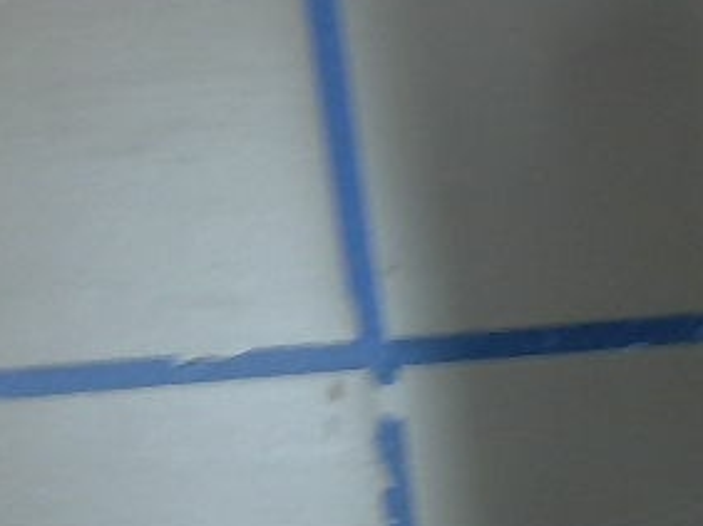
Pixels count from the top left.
Tell me how far into the scene point (555, 385) sits, measured from the camera.
Answer: It's about 36.2 centimetres away.
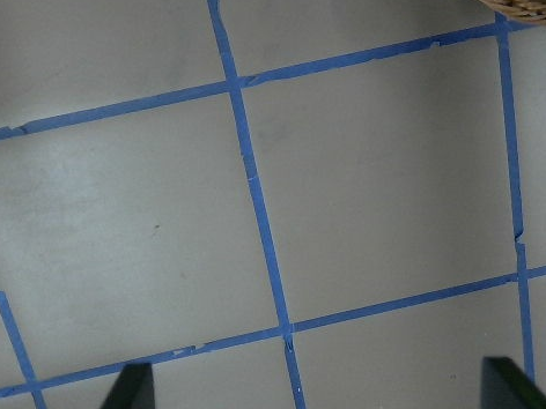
Tell me how far into the scene point (241, 251) sits, measured from the camera.
Answer: It's about 49.2 centimetres away.
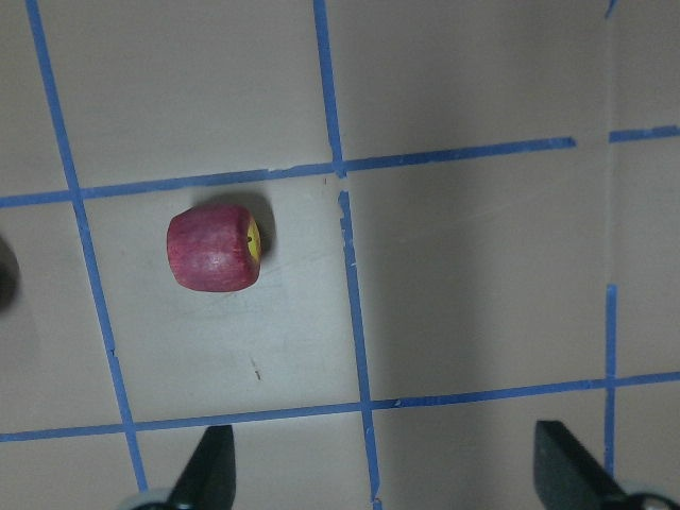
Tell me how far into the scene point (119, 359) sits, measured from the camera.
Answer: It's about 48.0 centimetres away.
